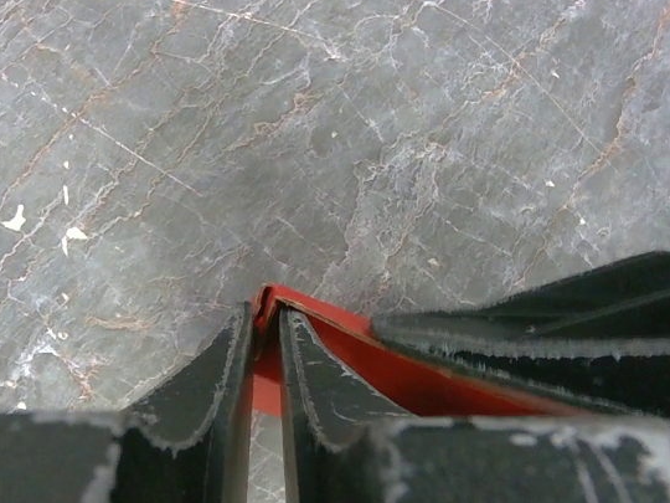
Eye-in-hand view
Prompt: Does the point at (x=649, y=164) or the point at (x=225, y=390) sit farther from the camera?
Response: the point at (x=649, y=164)

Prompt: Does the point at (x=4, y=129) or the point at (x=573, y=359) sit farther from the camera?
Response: the point at (x=4, y=129)

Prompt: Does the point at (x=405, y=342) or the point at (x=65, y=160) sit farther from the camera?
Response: the point at (x=65, y=160)

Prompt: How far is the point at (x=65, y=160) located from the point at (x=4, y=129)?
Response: approx. 2.9 cm

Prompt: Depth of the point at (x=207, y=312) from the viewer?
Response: approx. 22.4 cm

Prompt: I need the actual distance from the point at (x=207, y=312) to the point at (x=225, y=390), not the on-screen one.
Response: approx. 14.2 cm

